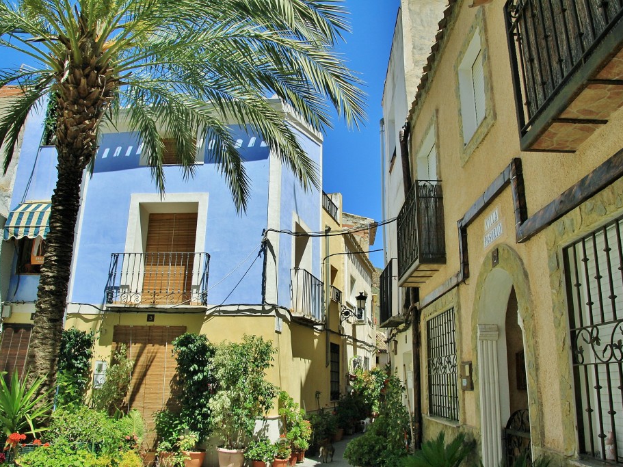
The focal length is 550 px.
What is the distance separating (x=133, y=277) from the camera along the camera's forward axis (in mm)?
13616

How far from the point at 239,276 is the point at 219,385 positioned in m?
2.67

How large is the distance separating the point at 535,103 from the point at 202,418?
9.65 m

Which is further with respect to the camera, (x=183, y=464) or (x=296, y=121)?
(x=296, y=121)

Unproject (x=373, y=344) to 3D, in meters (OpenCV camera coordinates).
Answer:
(3.02, 5.41, 26.50)

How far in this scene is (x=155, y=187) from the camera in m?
14.0

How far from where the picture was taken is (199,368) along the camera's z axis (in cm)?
1157

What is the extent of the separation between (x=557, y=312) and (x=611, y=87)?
5.70ft

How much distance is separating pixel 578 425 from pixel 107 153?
13.5m

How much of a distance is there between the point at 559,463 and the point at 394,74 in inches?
435

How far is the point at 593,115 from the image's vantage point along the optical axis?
336 centimetres

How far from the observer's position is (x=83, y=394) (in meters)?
12.4

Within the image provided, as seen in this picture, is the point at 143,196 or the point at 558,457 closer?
the point at 558,457

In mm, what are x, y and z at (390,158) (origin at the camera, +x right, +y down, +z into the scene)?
(2075, -1966, 14397)

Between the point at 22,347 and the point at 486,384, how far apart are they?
38.3ft

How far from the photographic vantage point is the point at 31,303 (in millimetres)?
13603

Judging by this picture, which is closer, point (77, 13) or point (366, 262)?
point (77, 13)

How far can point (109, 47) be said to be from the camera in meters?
8.11

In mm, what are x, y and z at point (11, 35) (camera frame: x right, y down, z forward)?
(-4374, -2887, 8068)

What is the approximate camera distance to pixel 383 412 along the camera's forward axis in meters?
10.2

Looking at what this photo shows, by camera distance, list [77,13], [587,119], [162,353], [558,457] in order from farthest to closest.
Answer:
[162,353] → [77,13] → [558,457] → [587,119]

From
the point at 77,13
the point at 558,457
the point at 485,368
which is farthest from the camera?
the point at 77,13

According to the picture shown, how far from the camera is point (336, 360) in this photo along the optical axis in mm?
18801
